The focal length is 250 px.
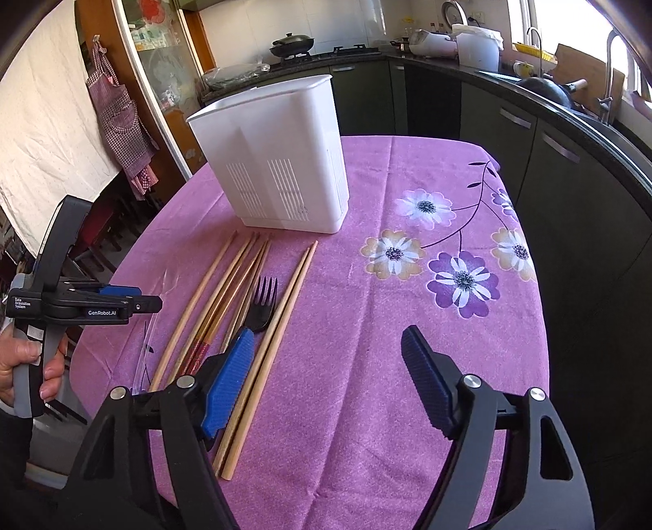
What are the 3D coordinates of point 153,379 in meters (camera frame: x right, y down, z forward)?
(-0.172, 0.112, 0.193)

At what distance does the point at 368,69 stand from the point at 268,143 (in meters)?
1.628

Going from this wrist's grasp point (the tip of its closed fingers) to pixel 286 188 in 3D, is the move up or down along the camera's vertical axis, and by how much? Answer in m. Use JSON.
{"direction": "up", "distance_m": 0.114}

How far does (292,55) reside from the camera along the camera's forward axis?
4.329ft

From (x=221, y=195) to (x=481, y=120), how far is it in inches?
32.80

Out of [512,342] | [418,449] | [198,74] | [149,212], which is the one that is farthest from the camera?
[149,212]

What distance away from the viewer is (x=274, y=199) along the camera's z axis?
250 millimetres

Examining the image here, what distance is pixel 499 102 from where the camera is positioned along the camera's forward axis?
1.575ft

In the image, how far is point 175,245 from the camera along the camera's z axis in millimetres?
324

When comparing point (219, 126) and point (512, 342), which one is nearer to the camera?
point (512, 342)

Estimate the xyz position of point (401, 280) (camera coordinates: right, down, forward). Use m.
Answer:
(0.070, 0.010, 0.217)

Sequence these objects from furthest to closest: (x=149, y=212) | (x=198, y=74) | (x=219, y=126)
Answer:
(x=149, y=212) > (x=198, y=74) > (x=219, y=126)

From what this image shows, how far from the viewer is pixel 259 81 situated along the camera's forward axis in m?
1.270

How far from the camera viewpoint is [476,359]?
0.158 m

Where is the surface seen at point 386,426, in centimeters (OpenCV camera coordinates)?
(4.3, 10.9, 14.5)

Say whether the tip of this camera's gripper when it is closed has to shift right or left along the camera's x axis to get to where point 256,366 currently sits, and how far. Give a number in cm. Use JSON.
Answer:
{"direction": "left", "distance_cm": 5.6}

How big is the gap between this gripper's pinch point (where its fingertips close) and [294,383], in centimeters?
7.5

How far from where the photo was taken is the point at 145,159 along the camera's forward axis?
1.002 m

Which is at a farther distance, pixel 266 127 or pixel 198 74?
pixel 198 74

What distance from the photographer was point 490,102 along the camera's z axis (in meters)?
0.521

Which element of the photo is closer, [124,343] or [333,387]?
[333,387]

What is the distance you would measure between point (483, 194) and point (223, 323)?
340 mm

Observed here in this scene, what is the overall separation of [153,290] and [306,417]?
0.842ft

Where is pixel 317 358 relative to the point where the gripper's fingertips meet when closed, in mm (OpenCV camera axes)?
(-6, 33, 60)

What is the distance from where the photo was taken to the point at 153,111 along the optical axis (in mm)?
832

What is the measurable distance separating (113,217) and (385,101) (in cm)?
215.8

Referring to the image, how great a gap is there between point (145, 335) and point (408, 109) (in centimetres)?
160.9
